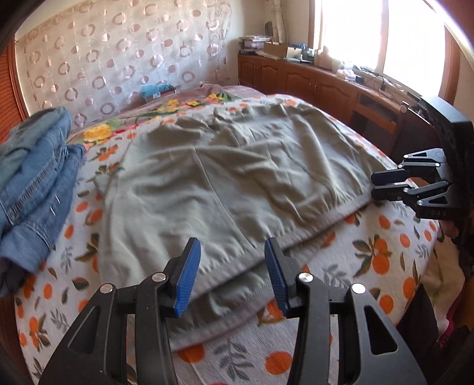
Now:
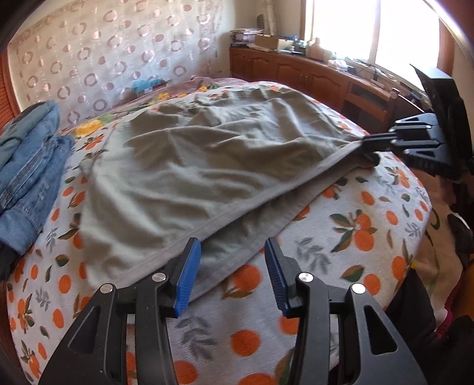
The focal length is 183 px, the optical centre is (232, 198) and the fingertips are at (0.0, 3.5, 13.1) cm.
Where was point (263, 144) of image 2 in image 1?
[289, 168]
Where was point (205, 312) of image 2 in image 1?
[242, 338]
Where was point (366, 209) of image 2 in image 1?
[383, 233]
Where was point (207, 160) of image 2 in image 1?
[233, 185]
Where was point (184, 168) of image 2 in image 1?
[208, 192]
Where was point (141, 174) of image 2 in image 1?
[162, 197]
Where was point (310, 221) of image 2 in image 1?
[335, 247]
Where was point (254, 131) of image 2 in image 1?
[280, 154]
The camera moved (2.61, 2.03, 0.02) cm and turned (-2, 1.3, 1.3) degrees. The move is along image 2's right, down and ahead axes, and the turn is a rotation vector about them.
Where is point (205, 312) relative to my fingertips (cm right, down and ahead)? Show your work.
Same point in image 1: (242, 338)
Lens distortion: too large to triangulate
Depth by eye ≈ 11.1 cm
Right of the camera ≈ -2.0 cm
Down from the camera ≈ 8.2 cm
Offset = (right, down, depth) − fingertips = (-2.0, 8.2, 11.1) − (0.0, 3.5, 13.1) = (-2.0, 4.7, -2.0) cm
Would the fingertips close on that exact spot? no
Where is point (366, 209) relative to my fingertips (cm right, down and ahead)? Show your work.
Same point in image 1: (383, 233)
Lens distortion: too large to triangulate
Depth by eye ≈ 16.3 cm
Right of the camera ≈ 14.8 cm
Down from the camera ≈ 1.2 cm
Offset = (right, down, depth) − fingertips = (14.8, 1.2, 16.3) − (0.0, 3.5, 13.1) = (14.8, -2.3, 3.2) cm
Would the fingertips close on that exact spot? no
